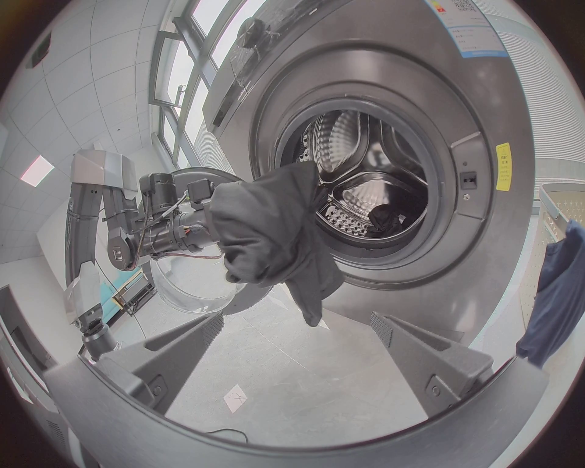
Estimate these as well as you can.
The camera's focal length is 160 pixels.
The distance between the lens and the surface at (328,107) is 17.9 centimeters.
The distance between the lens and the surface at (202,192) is 19.2 centimeters.
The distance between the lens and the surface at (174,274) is 37.6 centimeters.
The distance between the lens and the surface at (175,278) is 38.0 centimeters.
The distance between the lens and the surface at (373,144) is 39.6 centimeters.
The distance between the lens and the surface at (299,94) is 19.5 centimeters.
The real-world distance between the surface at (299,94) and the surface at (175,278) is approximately 52.2 centimeters.
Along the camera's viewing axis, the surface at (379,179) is 45.5 centimeters out.
